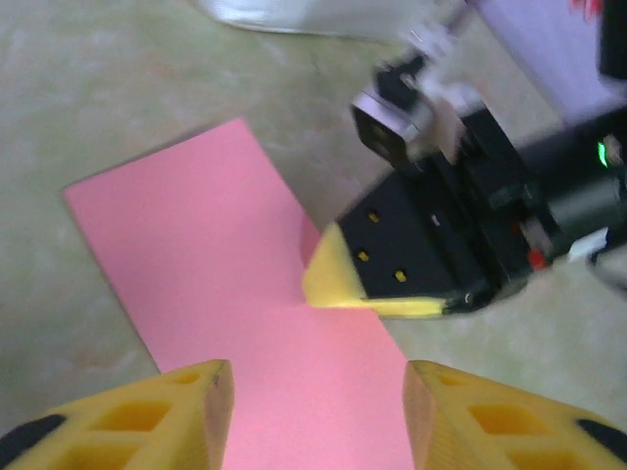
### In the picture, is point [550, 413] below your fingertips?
yes

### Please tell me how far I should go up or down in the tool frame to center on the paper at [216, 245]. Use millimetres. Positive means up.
-36

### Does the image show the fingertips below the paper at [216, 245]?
yes

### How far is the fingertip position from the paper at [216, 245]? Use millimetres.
131

